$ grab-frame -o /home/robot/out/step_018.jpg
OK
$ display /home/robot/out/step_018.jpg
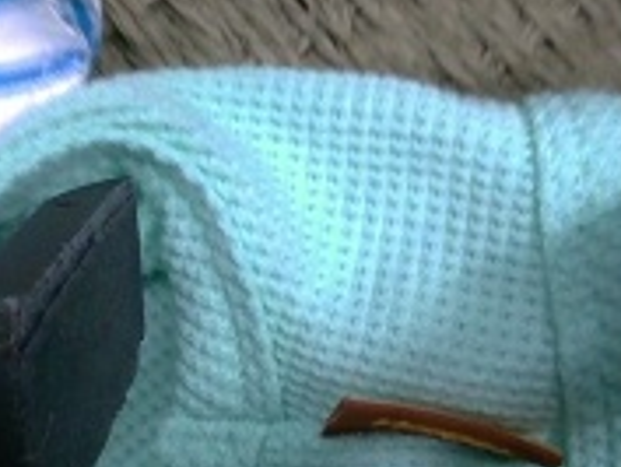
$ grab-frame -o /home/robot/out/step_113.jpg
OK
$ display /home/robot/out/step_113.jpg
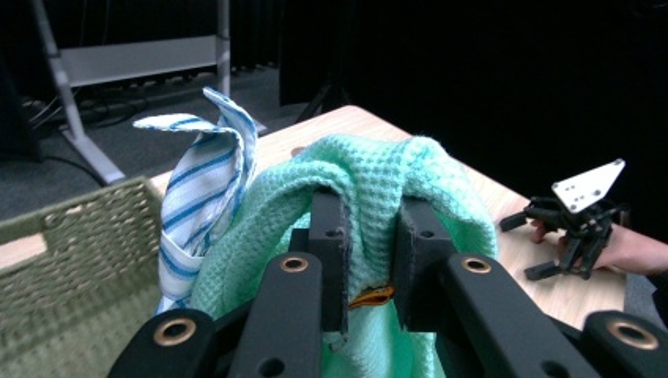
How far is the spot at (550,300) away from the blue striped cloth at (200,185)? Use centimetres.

49.7

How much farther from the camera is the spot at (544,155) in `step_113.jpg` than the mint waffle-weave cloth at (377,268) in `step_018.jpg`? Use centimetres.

113.7

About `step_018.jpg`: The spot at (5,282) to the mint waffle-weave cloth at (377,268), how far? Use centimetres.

4.3

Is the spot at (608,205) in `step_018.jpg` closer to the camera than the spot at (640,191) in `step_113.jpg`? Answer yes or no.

yes

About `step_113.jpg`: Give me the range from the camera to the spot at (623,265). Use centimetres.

45.8

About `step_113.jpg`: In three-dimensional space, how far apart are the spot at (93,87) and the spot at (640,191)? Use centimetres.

242.3

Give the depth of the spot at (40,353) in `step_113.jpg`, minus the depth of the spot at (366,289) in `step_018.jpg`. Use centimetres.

20.0

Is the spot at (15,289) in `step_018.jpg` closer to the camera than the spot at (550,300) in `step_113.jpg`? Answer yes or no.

yes

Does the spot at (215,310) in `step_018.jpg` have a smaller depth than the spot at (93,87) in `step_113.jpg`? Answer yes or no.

yes

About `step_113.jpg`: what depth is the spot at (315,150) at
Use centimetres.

11.5

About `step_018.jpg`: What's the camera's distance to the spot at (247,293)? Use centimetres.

9.2

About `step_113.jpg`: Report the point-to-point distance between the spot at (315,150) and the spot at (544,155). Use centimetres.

136.2

